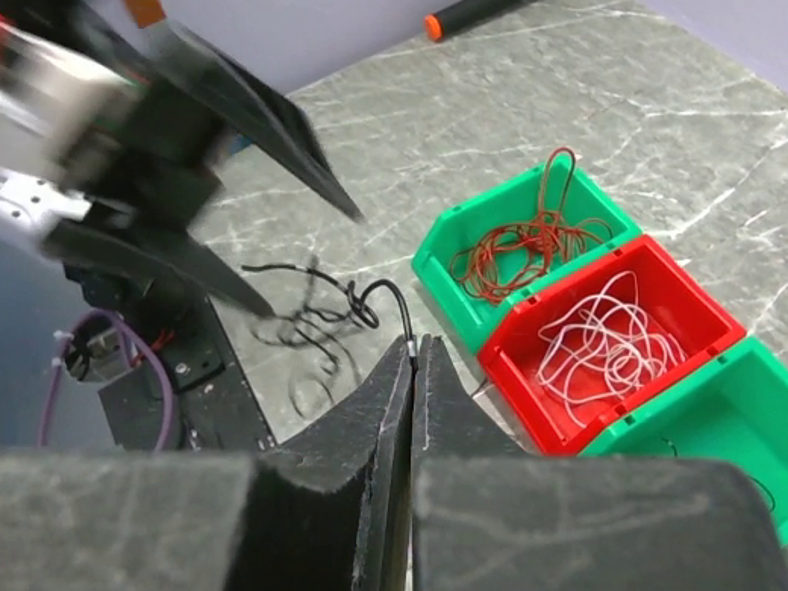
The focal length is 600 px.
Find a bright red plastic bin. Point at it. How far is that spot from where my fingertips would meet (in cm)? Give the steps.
Where the fingertips would meet: pixel (419, 348), depth ≈ 14.9 cm
Bright red plastic bin: pixel (682, 311), depth ≈ 50.7 cm
Ahead = object depth - fingertip depth = 50.7 - 14.9 = 35.8 cm
Right of the fingertips ≈ 21.2 cm
Down from the fingertips ≈ 1.3 cm
Straight-line distance = sqrt(ahead^2 + right^2 + down^2) = sqrt(35.8^2 + 21.2^2 + 1.3^2) = 41.6 cm
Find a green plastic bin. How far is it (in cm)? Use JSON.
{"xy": [743, 412], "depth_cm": 49.4}
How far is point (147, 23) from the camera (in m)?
0.620
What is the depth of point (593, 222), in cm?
55.6
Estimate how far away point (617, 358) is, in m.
0.529
